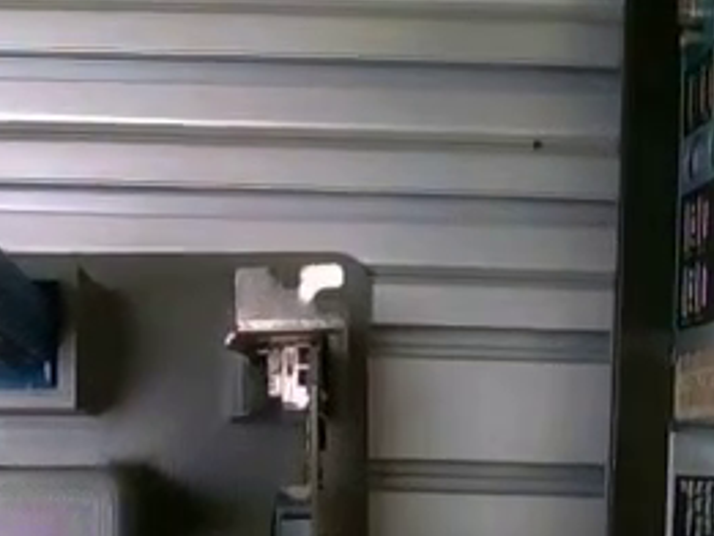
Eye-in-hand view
From the camera, how far is pixel (419, 75)? No need to be exact. Tell me briefly. -> It's roughly 13 inches from the lens.
What distance is there between pixel (704, 469) and pixel (419, 75)? No need to be exact. Tell me briefly. -> About 6 inches apart.
What's the camera depth reading for pixel (704, 469)? No need to be exact. Tell me briefly. -> Somewhere near 12 inches.
what is distance of pixel (129, 318) to the camera
No need to be exact. Tell me briefly. -> Looks like 12 inches.
